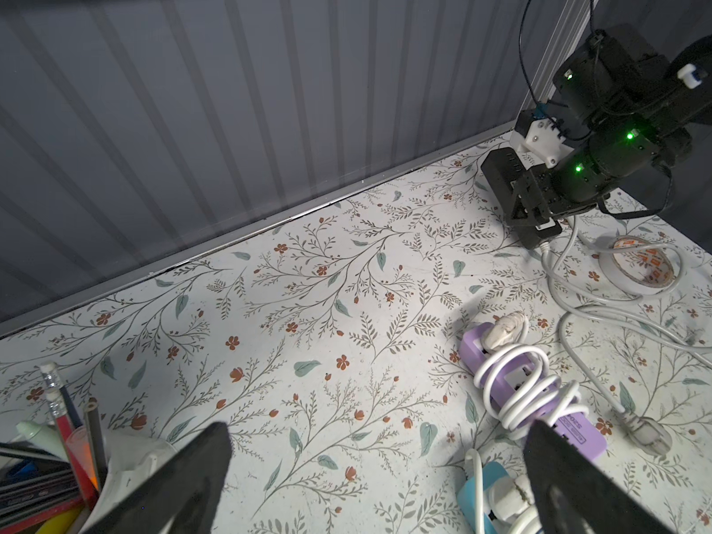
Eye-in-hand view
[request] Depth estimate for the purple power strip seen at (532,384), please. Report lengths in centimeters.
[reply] 28.4 centimeters
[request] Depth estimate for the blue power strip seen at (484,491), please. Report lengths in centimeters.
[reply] 26.7 centimeters
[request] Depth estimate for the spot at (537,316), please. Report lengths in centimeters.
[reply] 40.3 centimeters
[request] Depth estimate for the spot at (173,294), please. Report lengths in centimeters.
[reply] 43.0 centimeters
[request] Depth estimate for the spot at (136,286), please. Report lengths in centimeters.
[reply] 43.7 centimeters
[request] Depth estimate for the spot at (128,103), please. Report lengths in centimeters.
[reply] 33.3 centimeters
